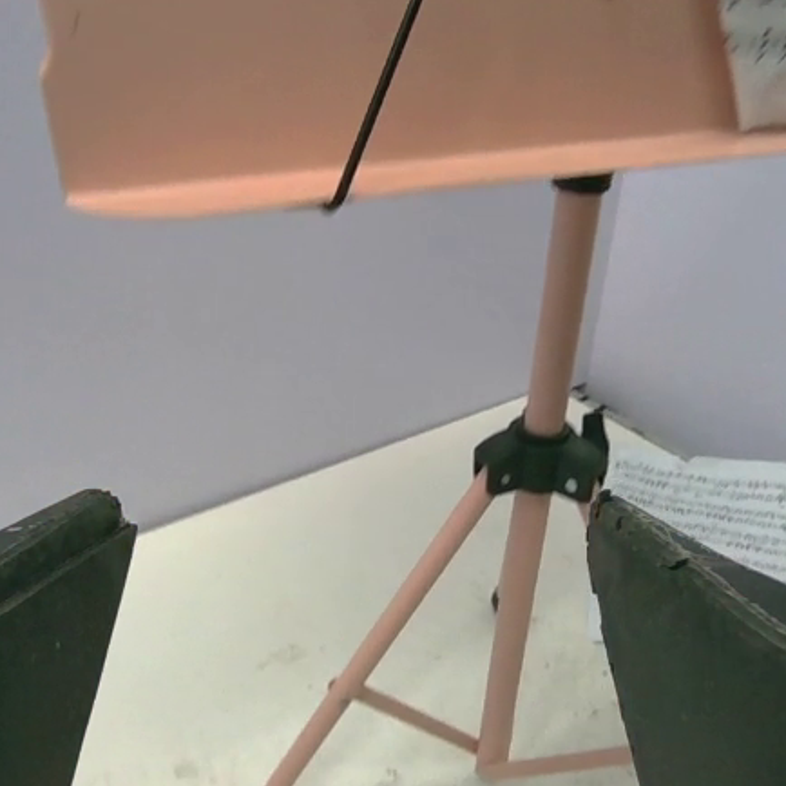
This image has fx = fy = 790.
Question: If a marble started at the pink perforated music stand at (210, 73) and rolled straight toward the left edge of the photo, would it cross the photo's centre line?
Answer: no

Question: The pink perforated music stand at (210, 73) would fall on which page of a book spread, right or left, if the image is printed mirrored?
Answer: right

